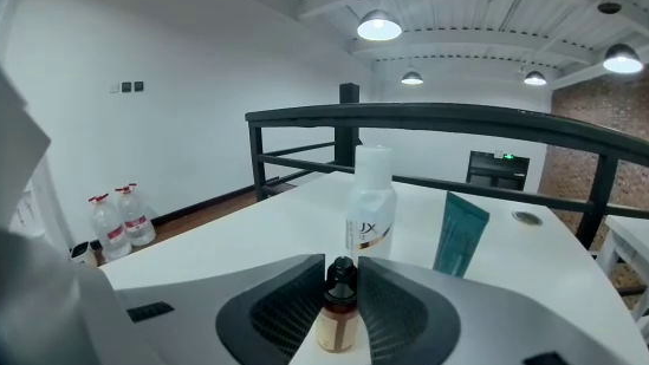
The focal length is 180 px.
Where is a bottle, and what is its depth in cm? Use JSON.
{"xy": [372, 199], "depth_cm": 12.4}
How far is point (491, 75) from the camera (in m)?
3.86
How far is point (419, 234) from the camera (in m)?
0.25
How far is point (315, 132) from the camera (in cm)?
332.1
